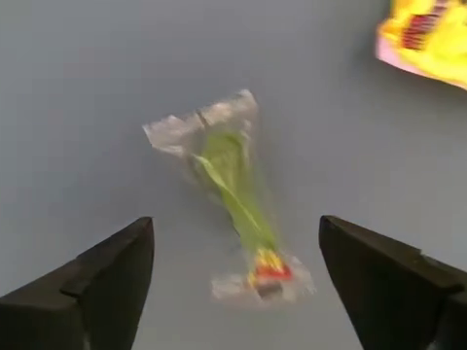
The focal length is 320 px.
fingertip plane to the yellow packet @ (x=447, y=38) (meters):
0.01
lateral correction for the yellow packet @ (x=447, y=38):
right
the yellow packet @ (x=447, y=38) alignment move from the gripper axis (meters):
0.07 right / 0.06 up
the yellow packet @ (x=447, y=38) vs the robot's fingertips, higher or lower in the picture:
higher
